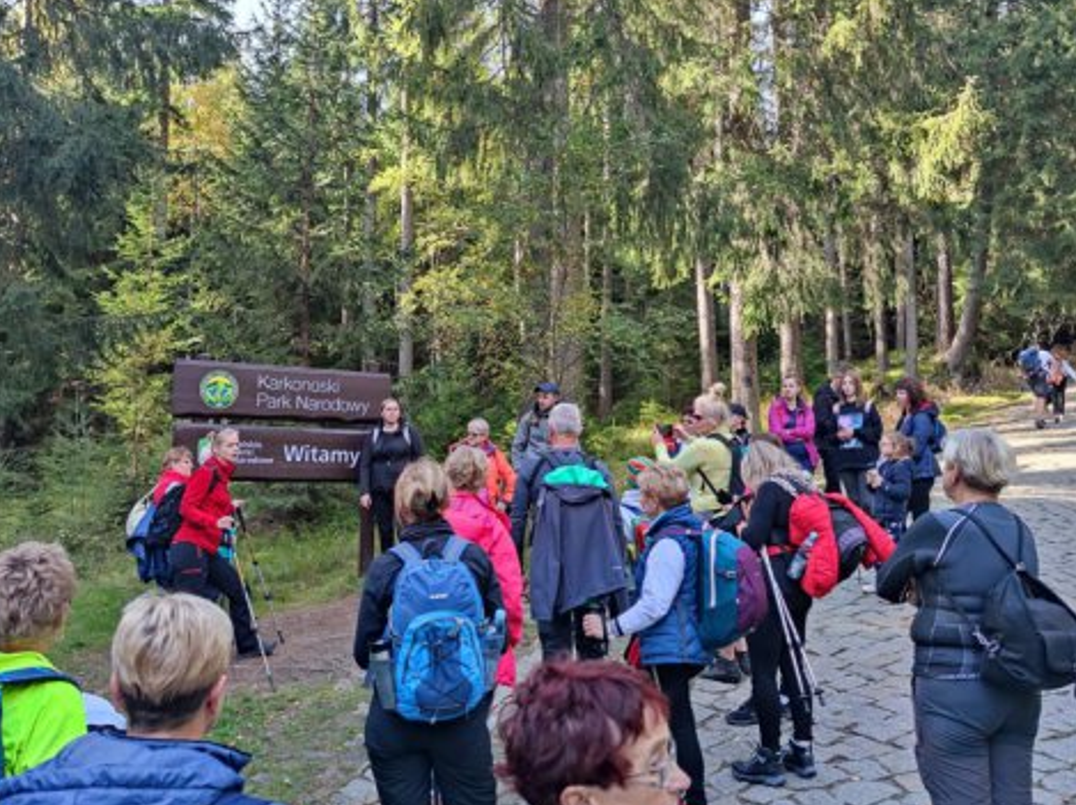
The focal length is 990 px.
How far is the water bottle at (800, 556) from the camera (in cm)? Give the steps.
Opposite edges: (810, 531), (792, 580)
Physical size ≈ 26.2 cm
Size in pixels = sqrt((810 - 792)^2 + (580 - 531)^2) = 52 px
Depth = focal length * physical size / size in pixels = 990 * 26.2 / 52 = 498.8 cm
